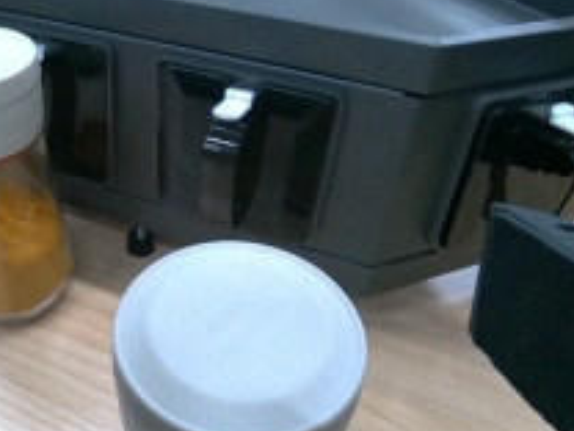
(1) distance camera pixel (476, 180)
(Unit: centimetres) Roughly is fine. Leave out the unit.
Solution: 28
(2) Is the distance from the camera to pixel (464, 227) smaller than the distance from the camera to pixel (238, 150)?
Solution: No.
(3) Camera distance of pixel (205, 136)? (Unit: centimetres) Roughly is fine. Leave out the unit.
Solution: 27
